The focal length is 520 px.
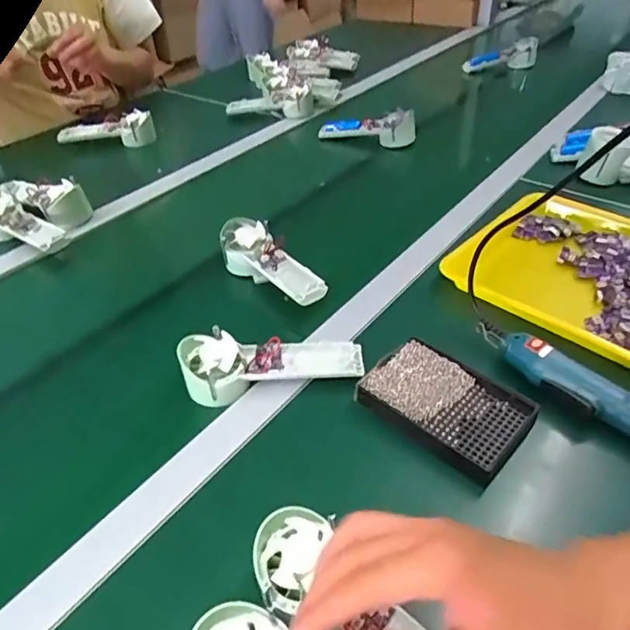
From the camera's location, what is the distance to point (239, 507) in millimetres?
504

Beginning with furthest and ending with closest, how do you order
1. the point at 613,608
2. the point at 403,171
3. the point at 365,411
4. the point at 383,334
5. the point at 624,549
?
the point at 403,171
the point at 383,334
the point at 365,411
the point at 624,549
the point at 613,608

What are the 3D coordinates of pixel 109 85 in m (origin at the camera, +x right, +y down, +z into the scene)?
(-0.453, -0.506, 1.151)

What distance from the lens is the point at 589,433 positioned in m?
0.46

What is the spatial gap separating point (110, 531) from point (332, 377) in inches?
9.78

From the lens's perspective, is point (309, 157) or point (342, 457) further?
point (309, 157)

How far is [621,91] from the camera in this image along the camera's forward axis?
1060 millimetres

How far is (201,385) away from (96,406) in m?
0.11

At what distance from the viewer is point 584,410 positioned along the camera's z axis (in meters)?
0.46

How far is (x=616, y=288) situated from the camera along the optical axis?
57.8cm

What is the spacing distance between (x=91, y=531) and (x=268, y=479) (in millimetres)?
165

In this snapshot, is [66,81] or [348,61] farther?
[348,61]

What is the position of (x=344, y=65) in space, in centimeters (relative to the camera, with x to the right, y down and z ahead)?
(7.0, -58.3, 122.1)

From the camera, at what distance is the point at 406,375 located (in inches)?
19.32

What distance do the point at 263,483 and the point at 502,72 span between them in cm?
112.7

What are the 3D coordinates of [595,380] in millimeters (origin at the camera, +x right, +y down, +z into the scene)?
(249, 58, 462)

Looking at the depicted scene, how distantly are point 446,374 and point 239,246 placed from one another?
305 millimetres

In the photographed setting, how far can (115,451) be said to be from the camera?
51.4 centimetres

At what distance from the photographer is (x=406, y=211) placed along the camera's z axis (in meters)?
1.01

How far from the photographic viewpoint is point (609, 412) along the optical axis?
452 millimetres

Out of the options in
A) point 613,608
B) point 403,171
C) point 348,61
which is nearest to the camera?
point 613,608

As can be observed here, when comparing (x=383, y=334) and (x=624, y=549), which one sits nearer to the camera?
(x=624, y=549)

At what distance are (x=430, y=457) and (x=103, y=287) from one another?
54.1 cm
